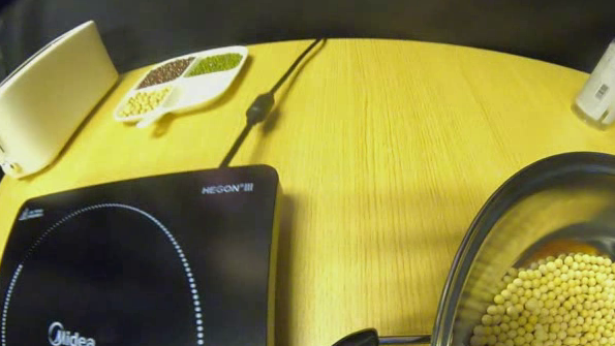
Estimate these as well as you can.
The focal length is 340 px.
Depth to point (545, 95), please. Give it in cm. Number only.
33.7
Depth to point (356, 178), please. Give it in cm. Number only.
26.2
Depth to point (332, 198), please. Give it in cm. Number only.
25.0
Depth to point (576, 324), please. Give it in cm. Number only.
13.0
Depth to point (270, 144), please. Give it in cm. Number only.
30.1
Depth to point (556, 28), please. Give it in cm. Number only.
34.1
